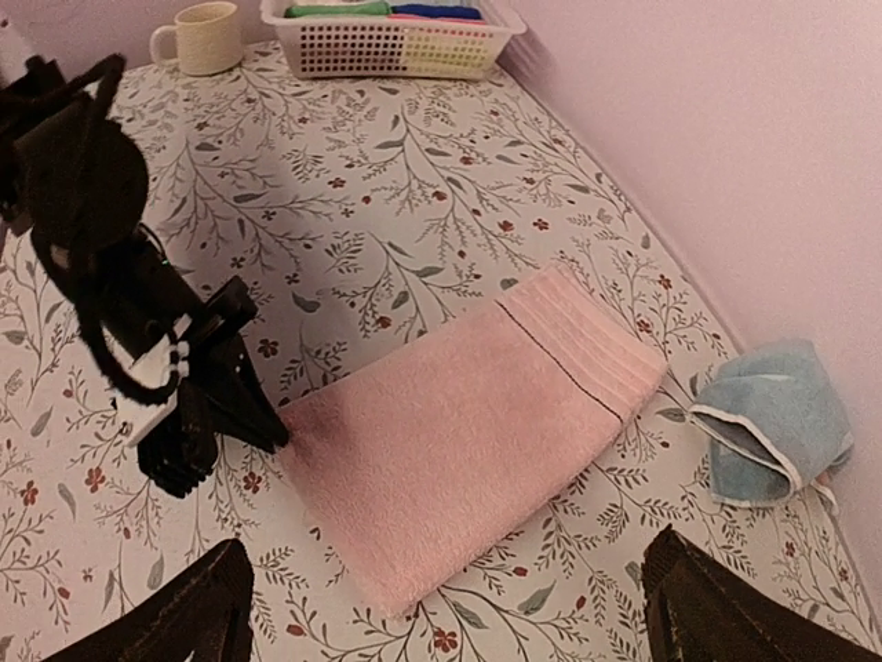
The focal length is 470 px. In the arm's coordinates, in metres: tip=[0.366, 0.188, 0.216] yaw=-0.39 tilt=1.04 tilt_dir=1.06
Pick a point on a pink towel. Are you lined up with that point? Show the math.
Pink towel: at (427, 454)
Where the gripper would land if it went straight down: (389, 590)
Gap right in the image ≈ 0.025 m
Gap up in the image ≈ 0.090 m
Image right, in the arm's axes = (cos(yaw), sin(yaw)) = (cos(-0.39), sin(-0.39)) = (0.925, -0.380)
Image up, in the arm's axes = (-sin(yaw), cos(yaw)) = (0.380, 0.925)
Move = gap right · image right + gap up · image up = 0.025 · (0.925, -0.380) + 0.090 · (0.380, 0.925) = (0.057, 0.074) m
New position = tip + move = (0.366, 0.188) + (0.057, 0.074) = (0.423, 0.262) m
Length of the move = √(0.057² + 0.074²) = 0.093 m
Lined up (within 0.02 m)? 0.093 ≥ 0.02, so no
